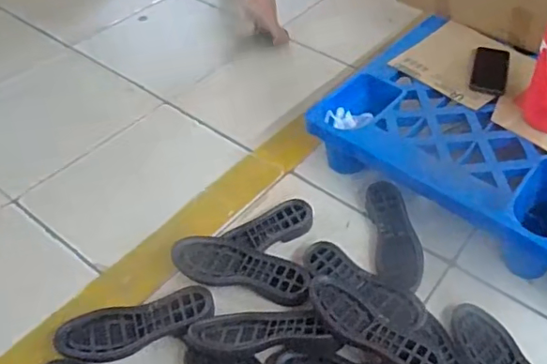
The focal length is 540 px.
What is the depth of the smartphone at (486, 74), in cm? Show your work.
Opposite edges: (494, 48), (486, 94)
Actual size across the line of sight ≈ 10.6 cm
Apparent size = √((494 - 486)² + (94 - 48)²) = 47 px
Distance = focal length × actual size / apparent size = 540 × 10.6 / 47 = 121.8 cm
